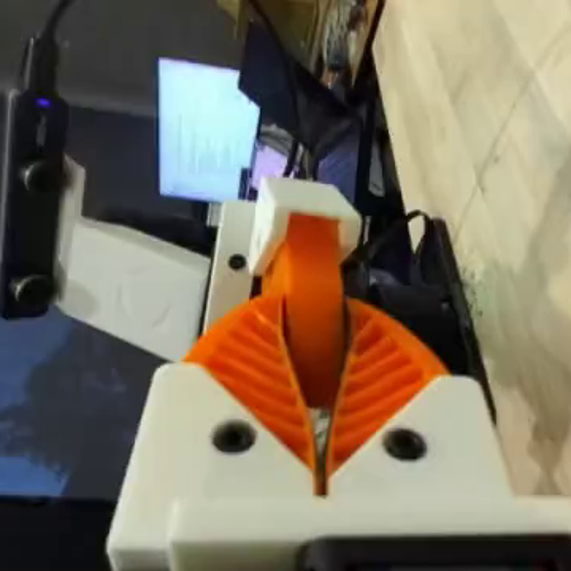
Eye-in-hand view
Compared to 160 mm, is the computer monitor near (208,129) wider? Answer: Yes.
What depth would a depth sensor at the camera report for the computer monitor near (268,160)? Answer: 1752 mm.
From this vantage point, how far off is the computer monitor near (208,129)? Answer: 1792 mm.
